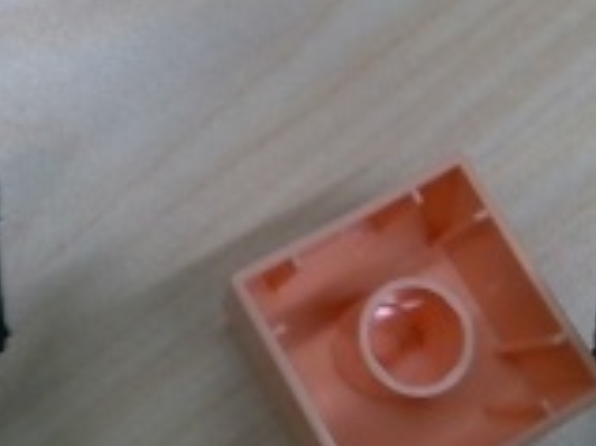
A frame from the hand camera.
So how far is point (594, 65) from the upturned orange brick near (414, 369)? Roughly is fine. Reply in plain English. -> I'd say 6cm.
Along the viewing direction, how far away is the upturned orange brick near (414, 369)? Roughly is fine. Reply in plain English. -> Estimated at 11cm.
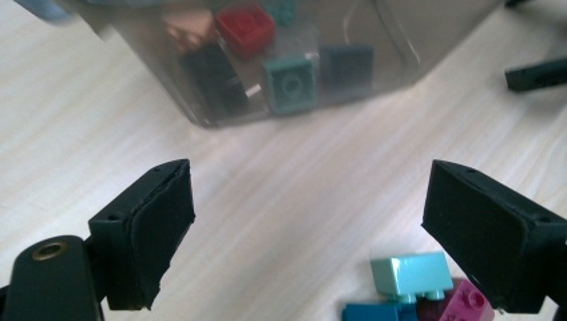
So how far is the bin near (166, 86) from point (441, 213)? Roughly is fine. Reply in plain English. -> I'd say 14cm.
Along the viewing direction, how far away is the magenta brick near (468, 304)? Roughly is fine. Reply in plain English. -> Estimated at 15cm.
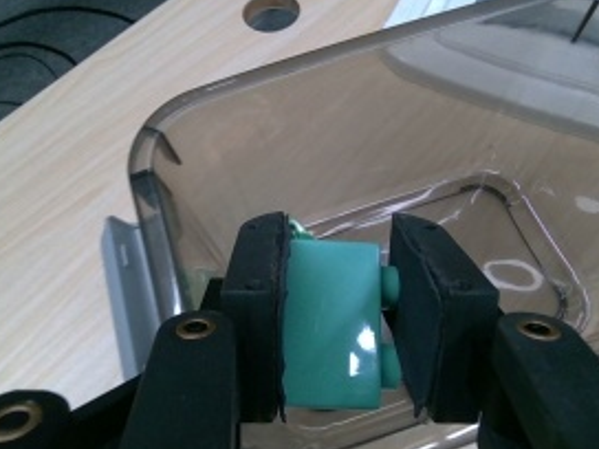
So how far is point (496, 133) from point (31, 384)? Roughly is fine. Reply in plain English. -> I'd say 35cm.
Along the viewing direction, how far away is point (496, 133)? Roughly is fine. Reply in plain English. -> Estimated at 34cm.
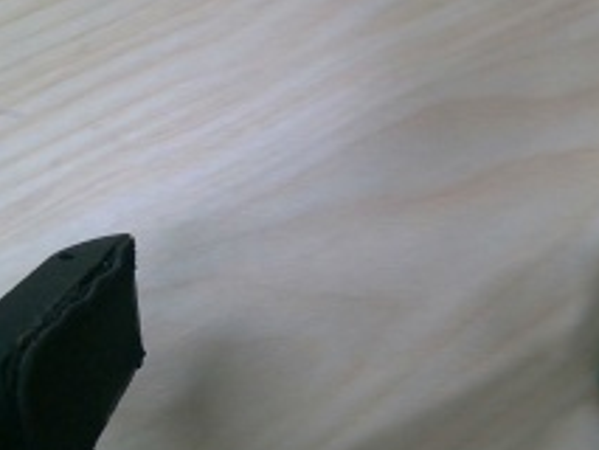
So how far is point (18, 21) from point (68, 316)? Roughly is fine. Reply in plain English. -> I'd say 9cm.
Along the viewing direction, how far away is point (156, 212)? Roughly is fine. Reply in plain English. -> Estimated at 12cm.
